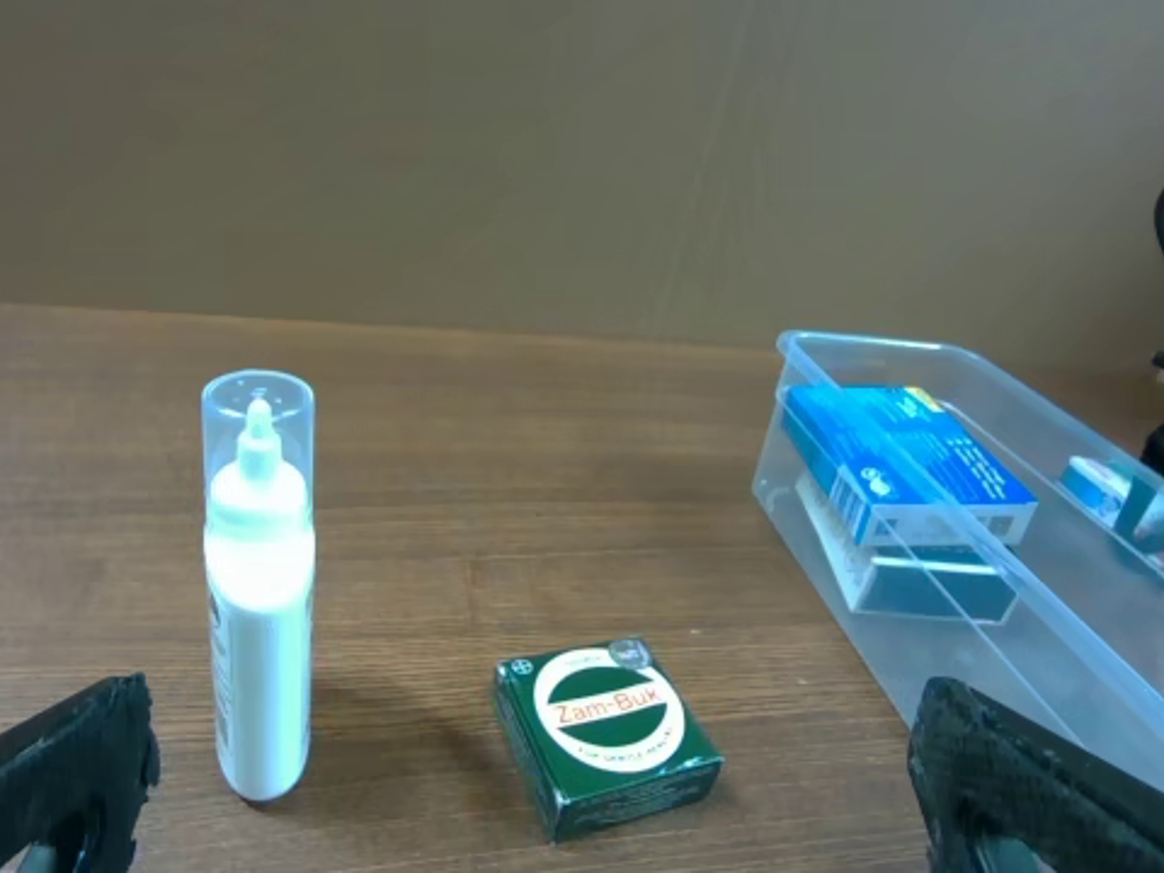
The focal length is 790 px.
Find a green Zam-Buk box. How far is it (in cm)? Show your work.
Position in the image: (619, 760)
Opposite edges: (584, 648), (633, 818)
Size in the image = √((633 - 584)² + (818 - 648)²) = 177 px
Actual size ≈ 6.2 cm
Distance = focal length · actual size / size in the image = 790 · 6.2 / 177 = 27.7 cm
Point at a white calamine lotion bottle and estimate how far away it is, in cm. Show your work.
Position in the image: (258, 401)
Opposite edges: (209, 586), (311, 586)
Size in the image = 311 - 209 = 102 px
Actual size ≈ 2.7 cm
Distance = focal length · actual size / size in the image = 790 · 2.7 / 102 = 20.9 cm
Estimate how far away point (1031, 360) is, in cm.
75.2
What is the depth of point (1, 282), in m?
0.542
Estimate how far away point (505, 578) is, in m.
0.377
